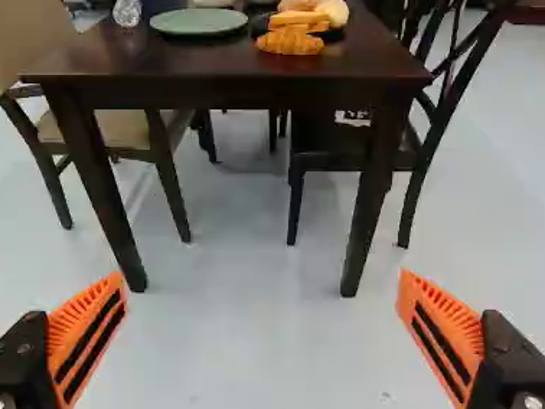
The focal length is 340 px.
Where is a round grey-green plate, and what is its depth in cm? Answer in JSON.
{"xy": [199, 22], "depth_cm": 86.7}
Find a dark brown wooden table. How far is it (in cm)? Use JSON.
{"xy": [205, 62], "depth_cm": 67.9}
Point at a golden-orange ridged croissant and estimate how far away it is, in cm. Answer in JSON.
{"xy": [287, 43], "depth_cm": 70.2}
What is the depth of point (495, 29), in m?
0.78
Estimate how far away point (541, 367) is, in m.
0.11
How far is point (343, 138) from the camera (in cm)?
102.2
